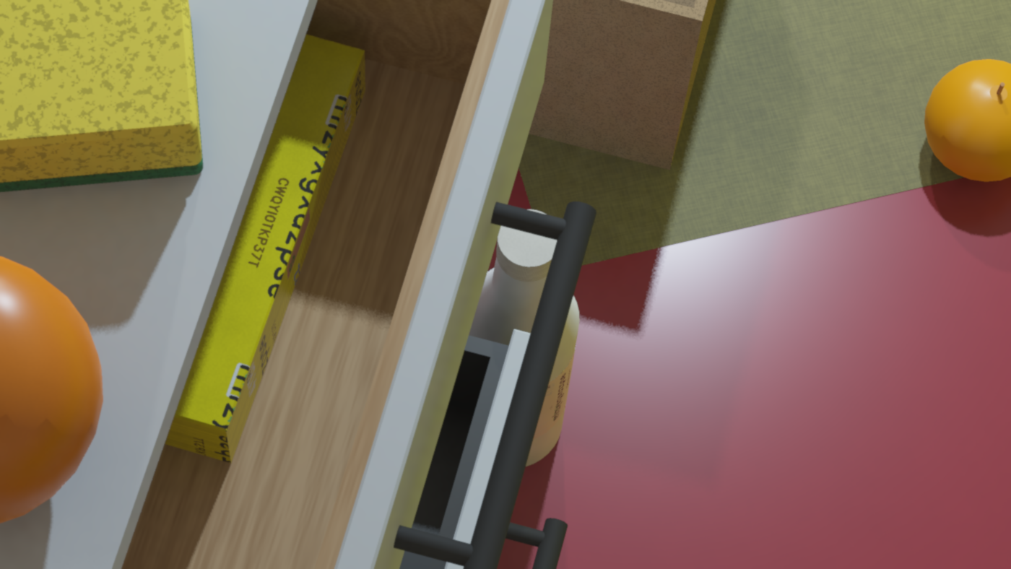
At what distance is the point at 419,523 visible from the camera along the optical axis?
1268 mm

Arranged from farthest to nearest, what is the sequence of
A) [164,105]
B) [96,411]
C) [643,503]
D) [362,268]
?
[643,503] > [362,268] > [164,105] > [96,411]

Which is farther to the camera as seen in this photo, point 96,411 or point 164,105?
point 164,105

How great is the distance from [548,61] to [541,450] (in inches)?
8.42

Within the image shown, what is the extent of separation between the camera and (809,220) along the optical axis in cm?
148.9

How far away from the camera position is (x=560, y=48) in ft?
4.618

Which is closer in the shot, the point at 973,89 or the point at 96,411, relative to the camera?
the point at 96,411

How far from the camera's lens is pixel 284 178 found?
939 mm

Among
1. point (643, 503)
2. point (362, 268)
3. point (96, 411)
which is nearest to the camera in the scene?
point (96, 411)

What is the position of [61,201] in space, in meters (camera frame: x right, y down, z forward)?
(-0.146, -0.027, 0.849)

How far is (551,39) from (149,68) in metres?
0.588

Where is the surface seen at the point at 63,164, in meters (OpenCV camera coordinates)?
(-0.143, -0.039, 0.836)

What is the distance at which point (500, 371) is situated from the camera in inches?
48.20

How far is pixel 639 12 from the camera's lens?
135.3cm

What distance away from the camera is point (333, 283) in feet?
3.144

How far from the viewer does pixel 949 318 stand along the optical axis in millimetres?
1467

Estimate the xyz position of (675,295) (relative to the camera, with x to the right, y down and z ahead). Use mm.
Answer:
(96, 6, 1466)

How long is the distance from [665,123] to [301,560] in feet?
1.944

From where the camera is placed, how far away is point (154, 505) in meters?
0.919

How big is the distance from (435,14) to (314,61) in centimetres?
4.8

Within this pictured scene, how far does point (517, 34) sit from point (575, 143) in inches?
23.60

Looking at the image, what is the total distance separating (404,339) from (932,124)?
2.204 ft
